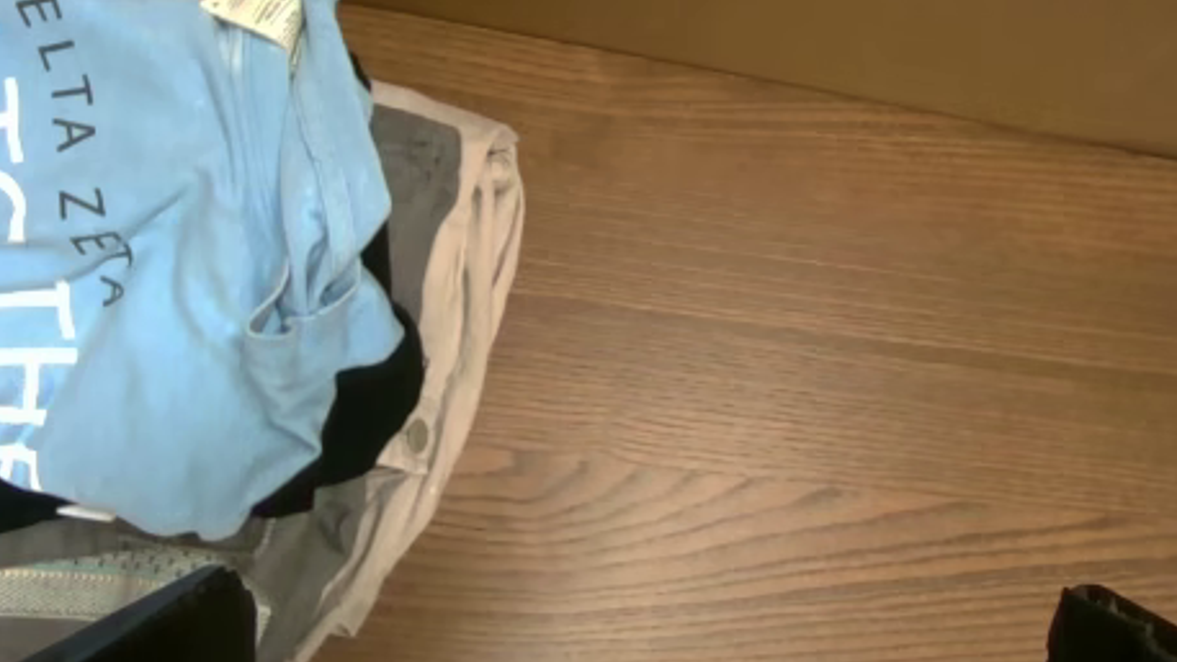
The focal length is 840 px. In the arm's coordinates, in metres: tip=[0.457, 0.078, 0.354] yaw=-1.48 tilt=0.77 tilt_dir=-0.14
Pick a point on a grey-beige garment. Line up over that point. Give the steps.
Grey-beige garment: pixel (47, 575)
Spot straight below the gripper: (501, 575)
Gap right in the picture ≈ -0.196 m
Gap up in the picture ≈ -0.002 m
Picture right, in the arm's axes = (cos(yaw), sin(yaw)) = (cos(-1.48), sin(-1.48)) = (0.091, -0.996)
Picture up, in the arm's axes = (-sin(yaw), cos(yaw)) = (0.996, 0.091)
Move = gap right × picture right + gap up × picture up = -0.196 × (0.091, -0.996) + (-0.002) × (0.996, 0.091) = (-0.020, 0.195) m
New position = tip + move = (0.457, 0.078) + (-0.020, 0.195) = (0.437, 0.273) m
Distance to move = √((-0.020)² + 0.195²) = 0.196 m
Lined up before moving (within 0.02 m)? 0.196 ≥ 0.02, so no
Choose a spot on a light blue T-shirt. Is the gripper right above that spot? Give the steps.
Light blue T-shirt: pixel (112, 191)
Spot straight below the gripper: (501, 575)
Gap right in the picture ≈ -0.150 m
Gap up in the picture ≈ 0.128 m
Picture right, in the arm's axes = (cos(yaw), sin(yaw)) = (cos(-1.48), sin(-1.48)) = (0.091, -0.996)
Picture up, in the arm's axes = (-sin(yaw), cos(yaw)) = (0.996, 0.091)
Move = gap right × picture right + gap up × picture up = -0.150 × (0.091, -0.996) + 0.128 × (0.996, 0.091) = (0.114, 0.161) m
New position = tip + move = (0.457, 0.078) + (0.114, 0.161) = (0.571, 0.239) m
Distance to move = √(0.114² + 0.161²) = 0.197 m
Lined up (within 0.02 m)? 0.197 ≥ 0.02, so no
